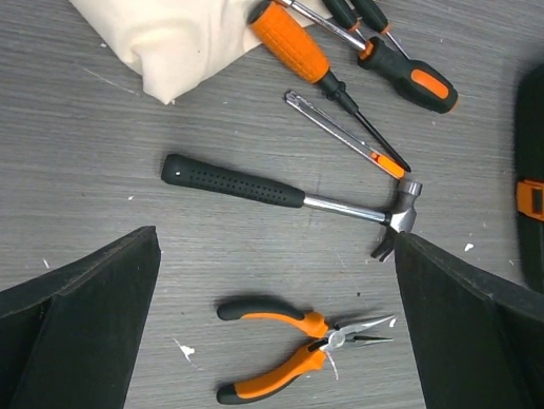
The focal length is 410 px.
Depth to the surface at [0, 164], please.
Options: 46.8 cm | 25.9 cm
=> 25.9 cm
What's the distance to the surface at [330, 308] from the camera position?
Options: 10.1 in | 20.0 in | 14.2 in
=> 14.2 in
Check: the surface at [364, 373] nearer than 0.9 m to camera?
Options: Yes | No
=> Yes
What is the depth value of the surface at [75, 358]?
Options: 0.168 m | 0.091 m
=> 0.091 m
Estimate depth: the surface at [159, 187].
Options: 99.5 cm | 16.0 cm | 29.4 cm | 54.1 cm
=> 29.4 cm
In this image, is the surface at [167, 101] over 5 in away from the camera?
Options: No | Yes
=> Yes
